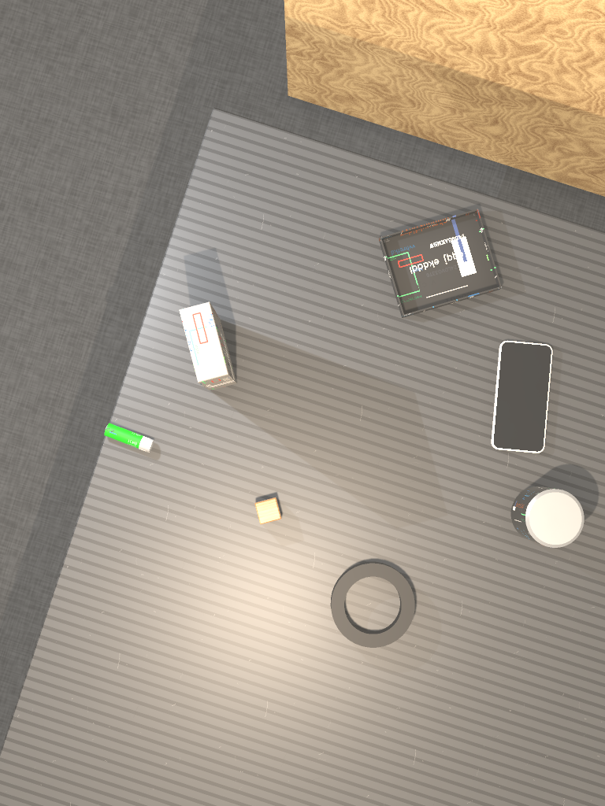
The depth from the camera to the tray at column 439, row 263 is 5.1 feet.
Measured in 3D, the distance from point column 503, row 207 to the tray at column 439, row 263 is 0.4 feet.
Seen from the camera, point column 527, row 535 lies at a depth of 4.9 feet.
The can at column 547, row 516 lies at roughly 4.7 feet from the camera.
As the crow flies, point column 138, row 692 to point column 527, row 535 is 1.8 feet.
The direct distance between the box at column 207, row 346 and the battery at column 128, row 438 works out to 0.7 feet.
